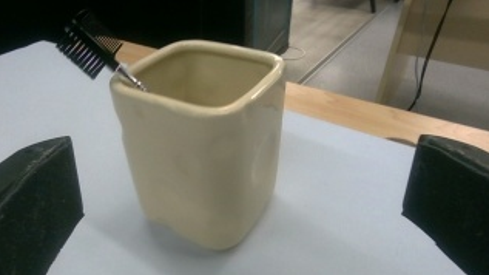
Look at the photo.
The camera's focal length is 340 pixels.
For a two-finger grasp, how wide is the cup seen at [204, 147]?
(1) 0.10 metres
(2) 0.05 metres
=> 1
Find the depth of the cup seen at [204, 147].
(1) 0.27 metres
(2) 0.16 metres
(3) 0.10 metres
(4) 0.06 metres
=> 2
